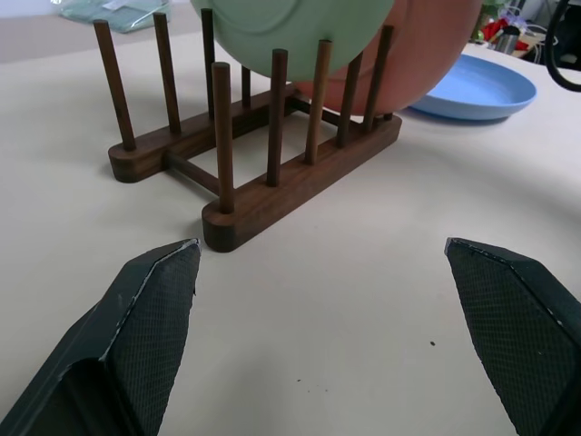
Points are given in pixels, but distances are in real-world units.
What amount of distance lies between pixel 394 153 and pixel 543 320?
0.826 ft

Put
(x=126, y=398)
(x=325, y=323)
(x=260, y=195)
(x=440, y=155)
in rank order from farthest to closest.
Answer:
(x=440, y=155) > (x=260, y=195) > (x=325, y=323) > (x=126, y=398)

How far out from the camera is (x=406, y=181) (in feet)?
0.882

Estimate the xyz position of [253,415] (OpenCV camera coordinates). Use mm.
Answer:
(-14, 71, 131)

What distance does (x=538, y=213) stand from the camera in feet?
0.811

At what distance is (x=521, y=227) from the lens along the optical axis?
0.767ft

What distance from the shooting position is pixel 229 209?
0.194 meters

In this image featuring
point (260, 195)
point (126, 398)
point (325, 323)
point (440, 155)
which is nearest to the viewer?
point (126, 398)

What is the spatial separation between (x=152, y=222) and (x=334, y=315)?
0.118 metres

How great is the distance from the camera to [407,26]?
241mm

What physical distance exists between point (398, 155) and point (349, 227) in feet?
0.363

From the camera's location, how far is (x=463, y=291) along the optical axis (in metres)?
0.096

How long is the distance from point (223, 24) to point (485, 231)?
220mm

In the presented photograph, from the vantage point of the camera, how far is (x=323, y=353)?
0.501 ft

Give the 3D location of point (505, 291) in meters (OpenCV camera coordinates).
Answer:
(0.046, 0.015, 0.076)

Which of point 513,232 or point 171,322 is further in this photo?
point 513,232

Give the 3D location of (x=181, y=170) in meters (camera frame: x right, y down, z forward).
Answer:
(-0.074, -0.035, 0.243)

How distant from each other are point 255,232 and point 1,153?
20.3cm

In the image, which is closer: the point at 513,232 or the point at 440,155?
the point at 513,232

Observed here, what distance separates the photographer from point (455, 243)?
0.100 m

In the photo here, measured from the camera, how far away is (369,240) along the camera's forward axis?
213mm

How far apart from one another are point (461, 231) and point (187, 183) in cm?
18.2

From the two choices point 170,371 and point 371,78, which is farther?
point 371,78
